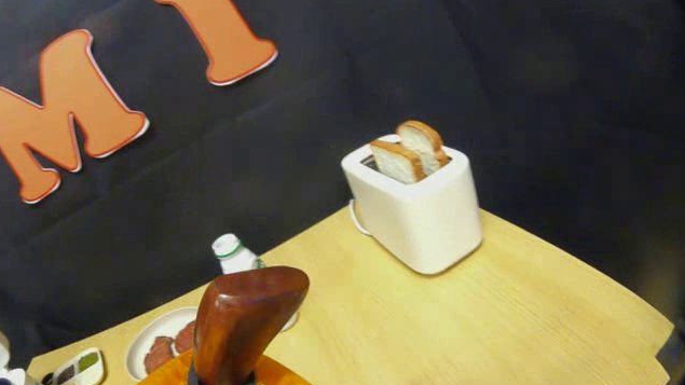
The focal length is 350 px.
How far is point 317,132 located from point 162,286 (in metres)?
0.558

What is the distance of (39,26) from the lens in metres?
0.422

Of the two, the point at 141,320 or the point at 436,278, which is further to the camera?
the point at 141,320

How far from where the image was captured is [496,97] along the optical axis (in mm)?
805

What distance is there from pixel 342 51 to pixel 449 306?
1.967ft

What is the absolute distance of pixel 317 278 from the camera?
1.941 ft

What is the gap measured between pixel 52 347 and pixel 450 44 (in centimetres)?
146.8

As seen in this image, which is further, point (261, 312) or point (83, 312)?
point (83, 312)

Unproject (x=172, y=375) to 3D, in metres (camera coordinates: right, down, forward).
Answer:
(-0.055, 0.076, 0.097)

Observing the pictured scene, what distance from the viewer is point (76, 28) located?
46.5 centimetres

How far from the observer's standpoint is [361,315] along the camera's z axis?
0.476 m

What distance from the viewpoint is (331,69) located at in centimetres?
71.3

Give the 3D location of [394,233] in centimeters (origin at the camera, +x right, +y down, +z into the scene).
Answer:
(8.1, 6.8, 51.8)

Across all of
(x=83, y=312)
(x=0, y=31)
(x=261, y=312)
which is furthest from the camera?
(x=83, y=312)

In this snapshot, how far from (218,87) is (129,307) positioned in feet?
2.152

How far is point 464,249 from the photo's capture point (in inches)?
18.62

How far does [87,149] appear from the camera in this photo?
0.556m
